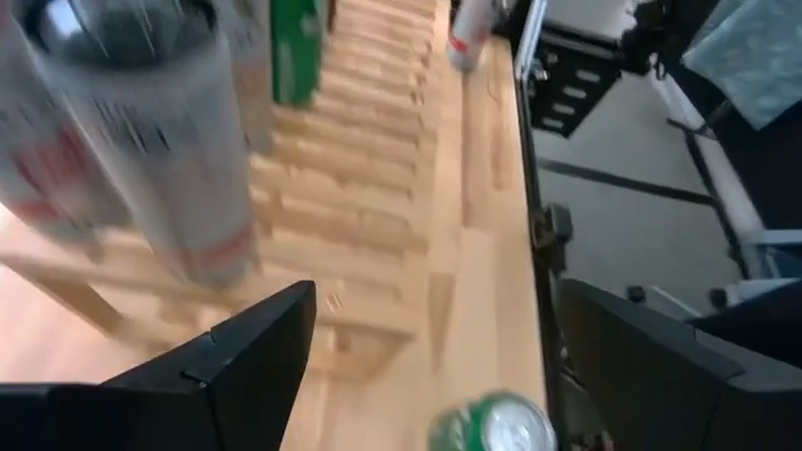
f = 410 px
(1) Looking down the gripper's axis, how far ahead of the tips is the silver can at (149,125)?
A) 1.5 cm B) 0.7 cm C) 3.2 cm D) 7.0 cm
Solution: C
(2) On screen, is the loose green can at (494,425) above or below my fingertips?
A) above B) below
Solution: B
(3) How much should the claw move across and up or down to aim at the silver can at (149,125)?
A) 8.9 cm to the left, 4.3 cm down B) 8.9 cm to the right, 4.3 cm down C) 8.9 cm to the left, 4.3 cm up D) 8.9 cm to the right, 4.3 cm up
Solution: C
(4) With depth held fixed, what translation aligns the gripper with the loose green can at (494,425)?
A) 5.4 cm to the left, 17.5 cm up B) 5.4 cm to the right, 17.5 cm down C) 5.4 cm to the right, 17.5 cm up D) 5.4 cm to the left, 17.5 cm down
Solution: B
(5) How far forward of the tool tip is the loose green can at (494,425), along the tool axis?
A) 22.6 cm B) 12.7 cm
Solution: B
